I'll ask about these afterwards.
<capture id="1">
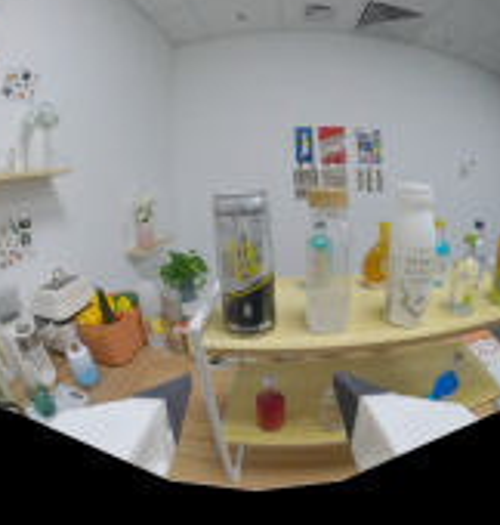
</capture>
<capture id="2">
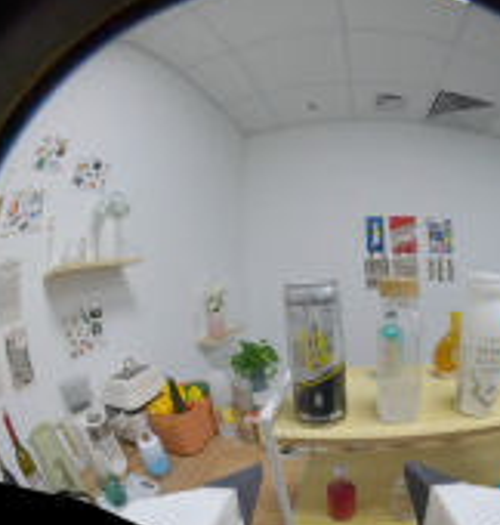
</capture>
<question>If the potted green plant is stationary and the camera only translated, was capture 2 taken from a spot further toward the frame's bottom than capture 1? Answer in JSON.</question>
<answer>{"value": "no"}</answer>
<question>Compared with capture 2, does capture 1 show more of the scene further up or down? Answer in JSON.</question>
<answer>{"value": "down"}</answer>
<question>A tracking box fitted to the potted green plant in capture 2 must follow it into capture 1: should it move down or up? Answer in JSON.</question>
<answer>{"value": "up"}</answer>
